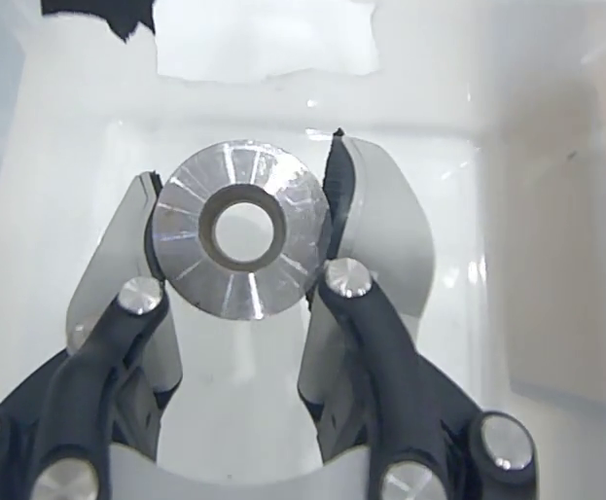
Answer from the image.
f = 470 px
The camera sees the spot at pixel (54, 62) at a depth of 0.149 m.
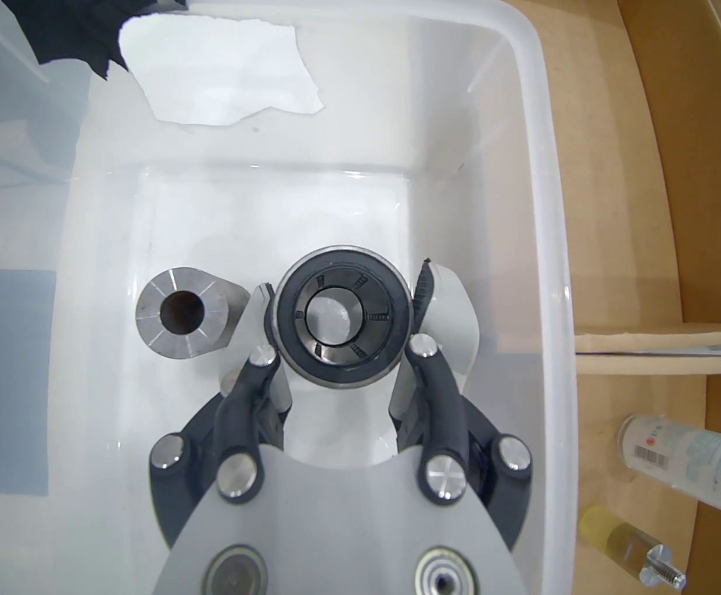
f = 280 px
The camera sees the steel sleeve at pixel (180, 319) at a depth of 0.117 m.
